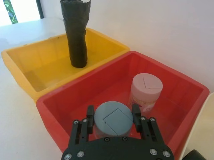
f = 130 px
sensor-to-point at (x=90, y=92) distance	0.266 m
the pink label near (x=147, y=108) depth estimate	0.215 m
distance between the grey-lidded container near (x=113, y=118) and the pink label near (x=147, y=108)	0.083 m
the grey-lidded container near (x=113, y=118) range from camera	0.157 m
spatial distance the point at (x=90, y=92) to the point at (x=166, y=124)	0.157 m
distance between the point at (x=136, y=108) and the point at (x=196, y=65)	0.213 m
